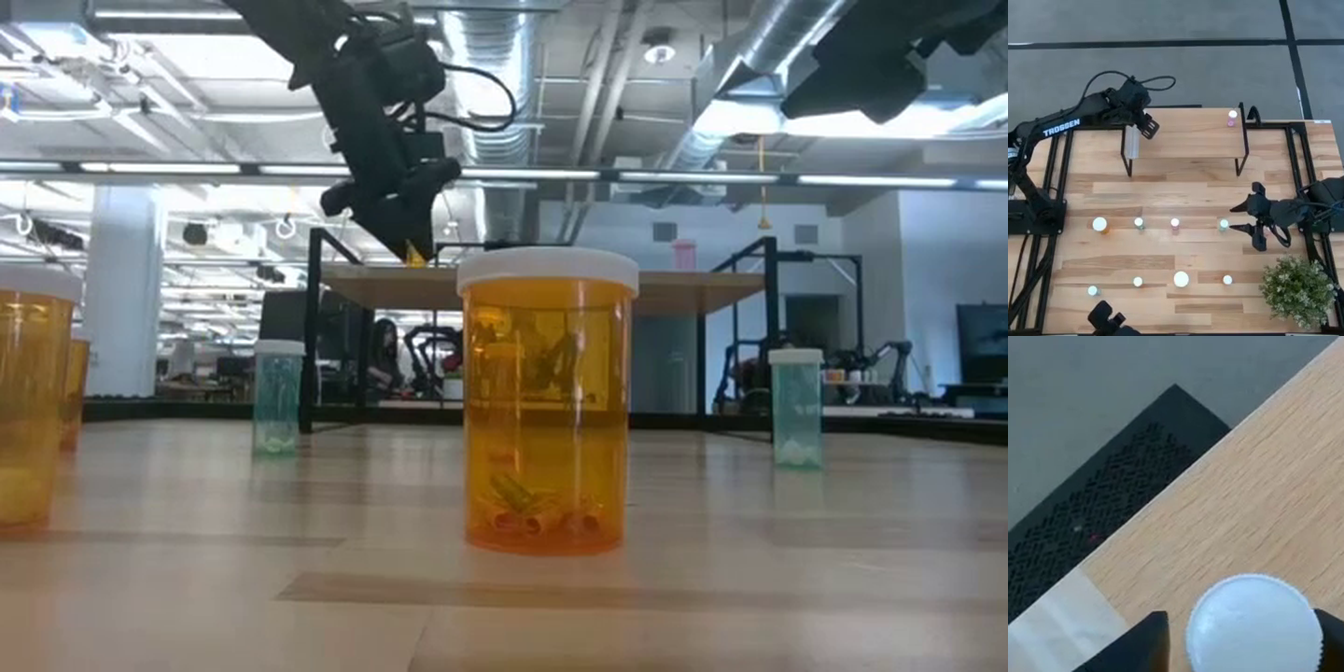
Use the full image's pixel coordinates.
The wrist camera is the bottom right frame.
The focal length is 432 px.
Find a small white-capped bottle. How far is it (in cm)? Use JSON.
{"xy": [1254, 642], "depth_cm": 8.0}
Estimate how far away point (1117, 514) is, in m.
0.627
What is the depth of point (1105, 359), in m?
1.429
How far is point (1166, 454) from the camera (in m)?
0.646
